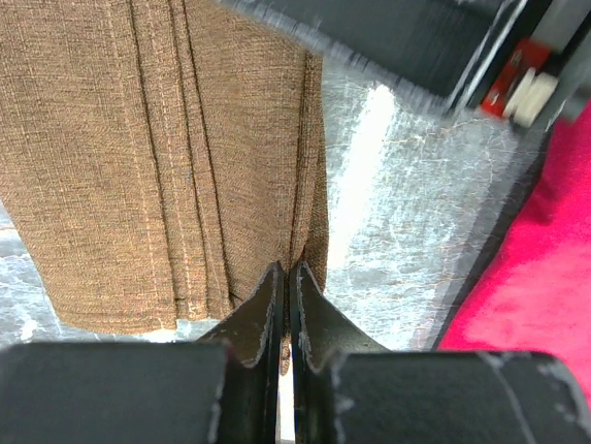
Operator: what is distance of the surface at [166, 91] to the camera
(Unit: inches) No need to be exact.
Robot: 6 in.
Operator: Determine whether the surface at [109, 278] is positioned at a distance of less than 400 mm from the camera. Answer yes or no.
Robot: Yes.
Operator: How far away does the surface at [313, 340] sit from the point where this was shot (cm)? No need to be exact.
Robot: 8 cm.
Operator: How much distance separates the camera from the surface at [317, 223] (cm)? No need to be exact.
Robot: 16 cm.
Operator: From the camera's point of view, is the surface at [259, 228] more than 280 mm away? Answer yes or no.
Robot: No.
